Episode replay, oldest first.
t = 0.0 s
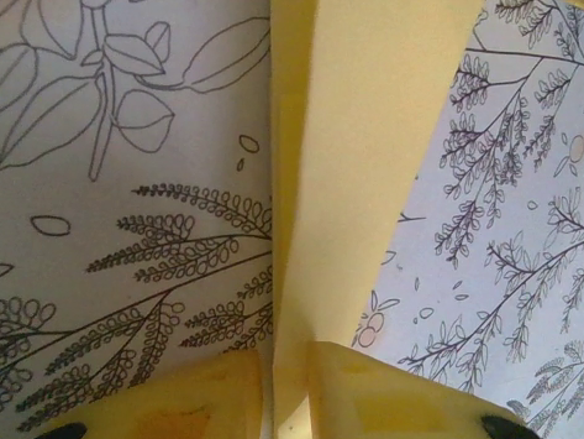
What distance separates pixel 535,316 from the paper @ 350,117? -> 109mm
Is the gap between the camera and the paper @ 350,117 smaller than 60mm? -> no
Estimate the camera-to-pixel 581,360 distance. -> 186mm
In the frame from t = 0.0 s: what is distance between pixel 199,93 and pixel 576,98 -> 125mm
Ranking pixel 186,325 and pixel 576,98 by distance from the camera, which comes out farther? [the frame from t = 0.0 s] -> pixel 576,98
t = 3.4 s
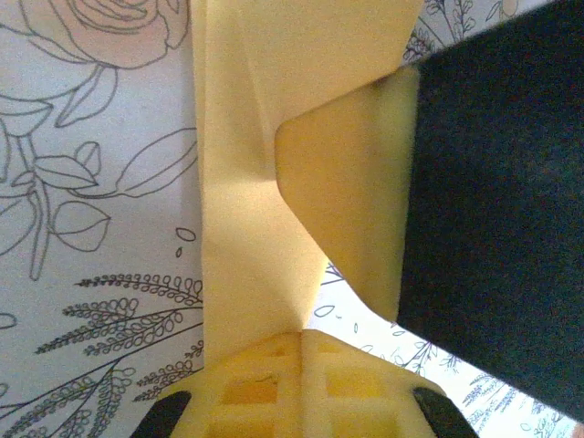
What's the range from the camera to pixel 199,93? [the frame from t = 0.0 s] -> 77mm
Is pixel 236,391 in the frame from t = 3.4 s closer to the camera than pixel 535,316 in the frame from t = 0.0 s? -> yes
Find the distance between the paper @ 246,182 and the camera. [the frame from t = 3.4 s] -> 78mm
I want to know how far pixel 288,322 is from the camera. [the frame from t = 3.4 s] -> 91mm
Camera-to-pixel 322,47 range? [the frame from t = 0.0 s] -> 80mm
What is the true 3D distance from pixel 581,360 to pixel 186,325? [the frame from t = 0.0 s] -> 166mm
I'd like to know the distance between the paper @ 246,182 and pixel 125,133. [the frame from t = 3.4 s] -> 26mm
